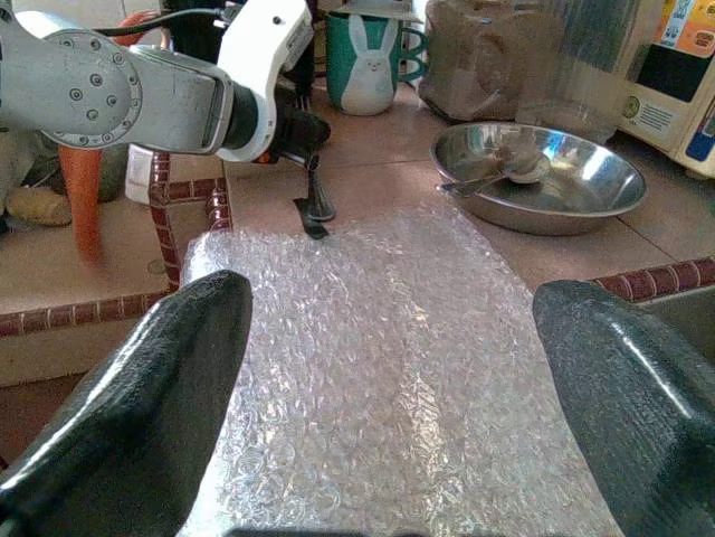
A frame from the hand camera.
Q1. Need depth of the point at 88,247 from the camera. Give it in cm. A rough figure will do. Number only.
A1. 39

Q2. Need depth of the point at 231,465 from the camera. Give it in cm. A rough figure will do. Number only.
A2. 17

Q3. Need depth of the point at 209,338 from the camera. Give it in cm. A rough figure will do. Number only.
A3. 7

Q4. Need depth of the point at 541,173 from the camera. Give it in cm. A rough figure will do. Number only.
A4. 38

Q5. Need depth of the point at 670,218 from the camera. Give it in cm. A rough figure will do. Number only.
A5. 35

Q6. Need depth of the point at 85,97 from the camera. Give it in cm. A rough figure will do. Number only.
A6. 21

